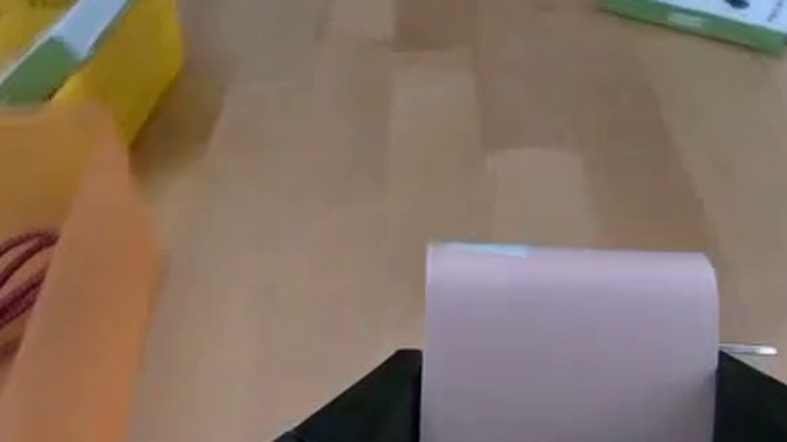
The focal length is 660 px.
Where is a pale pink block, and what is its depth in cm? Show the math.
Position in the image: (571, 332)
Endpoints: (423, 380), (711, 390)
Span in the image = √((711 − 423)² + (390 − 380)²) = 288 px
Actual span ≈ 4.0 cm
Distance from the camera = focal length × actual span ÷ span in the image = 660 × 4.0 ÷ 288 = 9.2 cm
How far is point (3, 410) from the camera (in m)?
0.156
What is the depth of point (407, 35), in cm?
40.7
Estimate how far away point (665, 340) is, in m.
0.093
